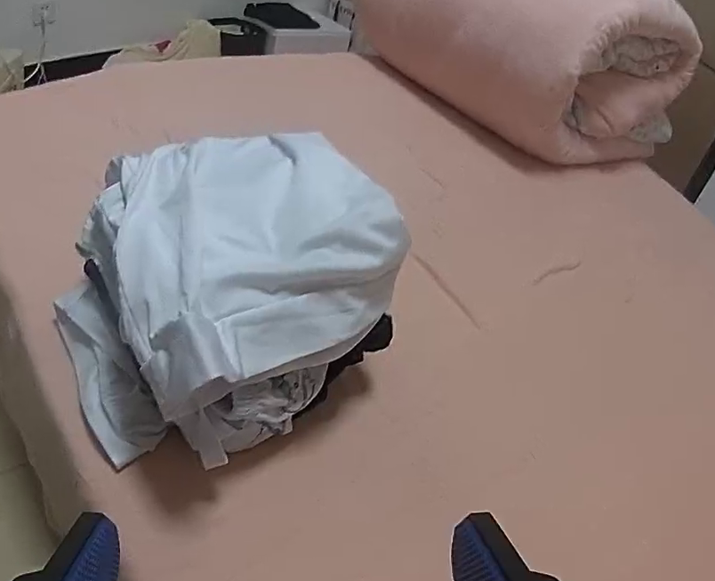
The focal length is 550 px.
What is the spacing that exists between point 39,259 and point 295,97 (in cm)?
57.2

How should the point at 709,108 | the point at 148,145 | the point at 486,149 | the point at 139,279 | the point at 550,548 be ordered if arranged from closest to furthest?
the point at 139,279 < the point at 550,548 < the point at 148,145 < the point at 486,149 < the point at 709,108

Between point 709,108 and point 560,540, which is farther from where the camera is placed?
point 709,108

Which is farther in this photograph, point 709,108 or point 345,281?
point 709,108

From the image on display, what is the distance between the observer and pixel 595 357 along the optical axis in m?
0.652

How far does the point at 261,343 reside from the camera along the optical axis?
35.5 cm

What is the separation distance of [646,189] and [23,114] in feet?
4.199

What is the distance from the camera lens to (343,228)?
15.52 inches

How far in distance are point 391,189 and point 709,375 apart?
21.95 inches

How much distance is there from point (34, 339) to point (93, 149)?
345 millimetres

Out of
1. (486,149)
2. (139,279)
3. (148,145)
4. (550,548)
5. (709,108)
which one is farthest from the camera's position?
(709,108)

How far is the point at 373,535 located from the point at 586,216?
0.754 metres

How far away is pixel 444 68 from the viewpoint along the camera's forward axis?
104.8 cm

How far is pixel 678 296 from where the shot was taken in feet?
2.802

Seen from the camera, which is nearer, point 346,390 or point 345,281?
point 345,281

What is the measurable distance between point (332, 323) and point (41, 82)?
191.4cm

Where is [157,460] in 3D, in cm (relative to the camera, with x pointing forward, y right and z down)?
(39.9, -15.6, 13.2)

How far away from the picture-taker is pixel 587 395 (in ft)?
1.948

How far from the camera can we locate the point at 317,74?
1046mm

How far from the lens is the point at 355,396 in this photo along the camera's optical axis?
0.501m

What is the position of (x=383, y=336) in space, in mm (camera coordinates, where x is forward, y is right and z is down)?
(477, 23, 40)

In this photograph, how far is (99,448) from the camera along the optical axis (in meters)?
0.391

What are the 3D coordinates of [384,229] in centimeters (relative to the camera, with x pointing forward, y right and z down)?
(40.5, 2.0, -4.5)
